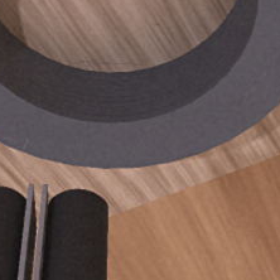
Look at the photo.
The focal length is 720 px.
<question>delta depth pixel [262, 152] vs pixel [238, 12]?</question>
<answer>about 4.5 centimetres</answer>
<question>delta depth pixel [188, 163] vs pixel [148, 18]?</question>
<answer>about 3.9 centimetres</answer>
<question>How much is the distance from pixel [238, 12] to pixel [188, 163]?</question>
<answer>about 6.6 centimetres</answer>
